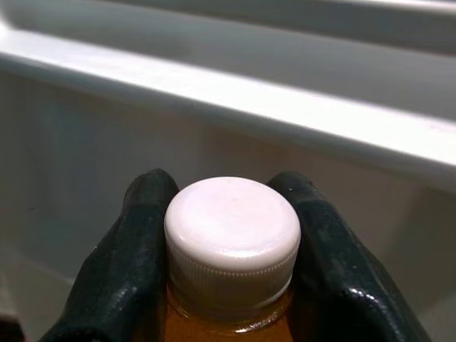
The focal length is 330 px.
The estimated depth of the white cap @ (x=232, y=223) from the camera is 66 mm.
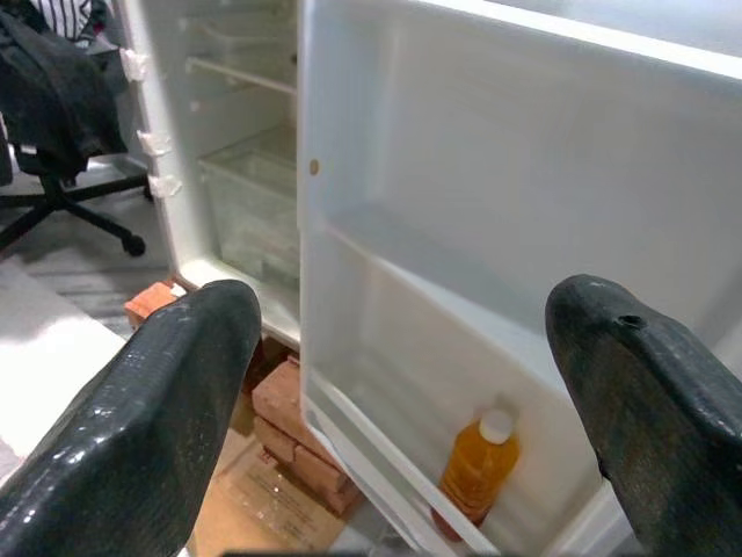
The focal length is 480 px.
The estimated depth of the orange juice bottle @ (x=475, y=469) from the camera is 476 mm.
